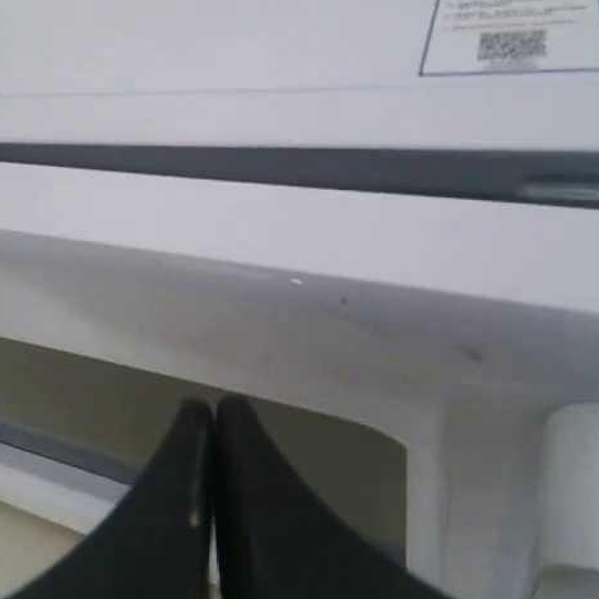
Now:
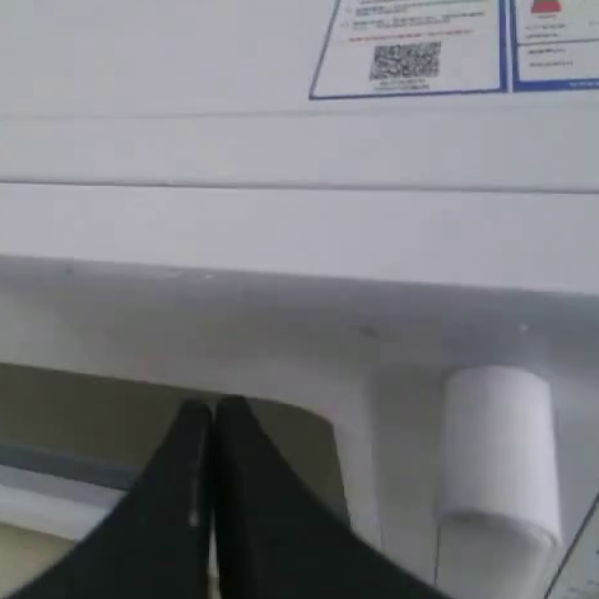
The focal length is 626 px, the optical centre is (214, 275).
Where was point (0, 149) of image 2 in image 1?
[108, 114]
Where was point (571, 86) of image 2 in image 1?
out of view
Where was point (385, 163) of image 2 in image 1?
[503, 128]
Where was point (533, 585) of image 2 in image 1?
out of view
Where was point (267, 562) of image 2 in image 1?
on the gripper
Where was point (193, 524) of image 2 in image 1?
on the gripper
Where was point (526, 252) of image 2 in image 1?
out of view
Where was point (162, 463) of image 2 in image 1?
on the gripper
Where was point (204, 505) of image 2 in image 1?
on the gripper
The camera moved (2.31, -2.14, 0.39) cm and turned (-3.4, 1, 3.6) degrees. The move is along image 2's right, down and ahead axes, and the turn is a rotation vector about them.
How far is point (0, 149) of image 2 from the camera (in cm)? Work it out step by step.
Same point in image 1: (108, 114)
Lens distortion: small
Without the rotation = (108, 114) rotated by (3.4, -1, -3.6) degrees = (84, 81)
Disparity in x = 84 - 0 = 84 px
Pixels from centre = 84 - 214 = -130 px
Depth = (focal length * move right - pixels from centre * move ahead) / disparity = (626 * 2.31 - (-130) * 0.39) / 84 = (1446.06 - (-50.7)) / 84 = 1496.76 / 84 = 17.8 cm
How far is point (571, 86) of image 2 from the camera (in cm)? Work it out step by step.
Same point in image 1: out of view, so can't triangulate
Estimated depth: about 14.0 cm
